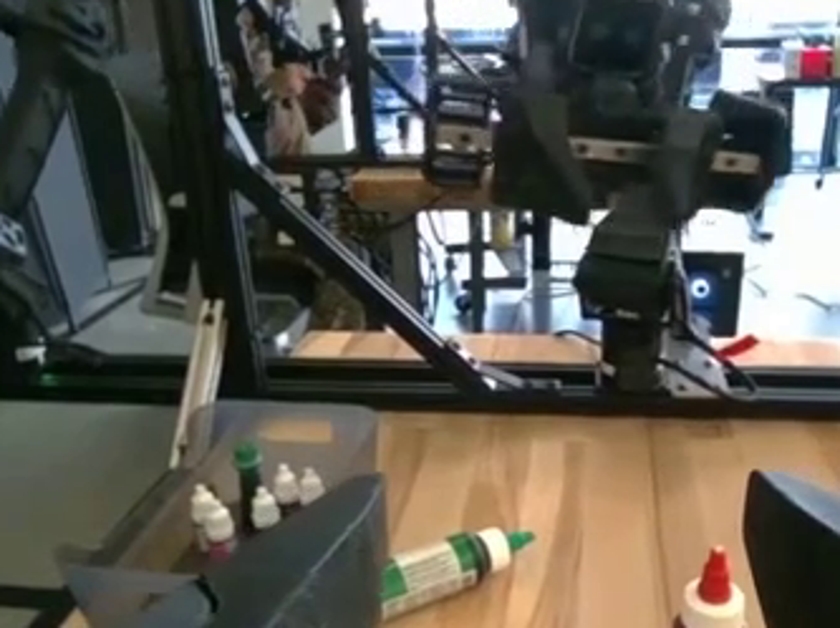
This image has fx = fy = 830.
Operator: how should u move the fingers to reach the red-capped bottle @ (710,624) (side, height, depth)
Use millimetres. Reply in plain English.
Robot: I'd say 80 mm right, 178 mm down and 208 mm forward.
